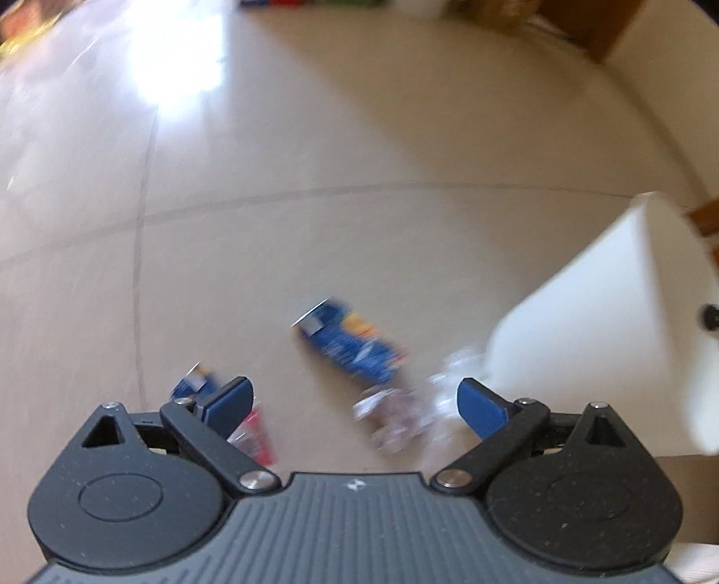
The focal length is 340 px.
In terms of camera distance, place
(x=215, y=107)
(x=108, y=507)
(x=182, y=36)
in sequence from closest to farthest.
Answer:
(x=108, y=507)
(x=215, y=107)
(x=182, y=36)

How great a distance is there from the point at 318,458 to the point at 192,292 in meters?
0.24

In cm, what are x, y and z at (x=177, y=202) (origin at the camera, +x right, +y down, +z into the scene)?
(-25.1, -13.9, 41.2)

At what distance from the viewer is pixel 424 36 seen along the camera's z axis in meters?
0.76

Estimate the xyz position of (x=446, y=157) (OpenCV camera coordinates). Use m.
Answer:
(0.153, -0.249, 0.535)

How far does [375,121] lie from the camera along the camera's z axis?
1.771ft

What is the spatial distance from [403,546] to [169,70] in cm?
85.0

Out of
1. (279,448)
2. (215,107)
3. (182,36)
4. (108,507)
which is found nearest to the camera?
(108,507)

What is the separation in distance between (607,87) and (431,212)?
1.59 meters

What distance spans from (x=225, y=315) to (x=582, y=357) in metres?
0.36

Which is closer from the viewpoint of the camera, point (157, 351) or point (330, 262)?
point (157, 351)

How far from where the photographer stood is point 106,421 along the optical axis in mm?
74

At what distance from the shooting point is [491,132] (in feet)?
1.97

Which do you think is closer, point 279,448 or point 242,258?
point 279,448

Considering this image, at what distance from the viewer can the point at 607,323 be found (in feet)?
0.64

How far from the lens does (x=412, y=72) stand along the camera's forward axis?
64.5cm

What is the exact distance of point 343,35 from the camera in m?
0.68

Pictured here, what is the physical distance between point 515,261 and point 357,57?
1.904ft

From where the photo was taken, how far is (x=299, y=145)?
0.49 m

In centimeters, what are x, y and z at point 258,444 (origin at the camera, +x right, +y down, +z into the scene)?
(-9.8, 14.1, 30.5)

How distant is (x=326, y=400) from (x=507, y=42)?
1392 millimetres

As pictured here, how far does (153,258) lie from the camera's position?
0.38 metres
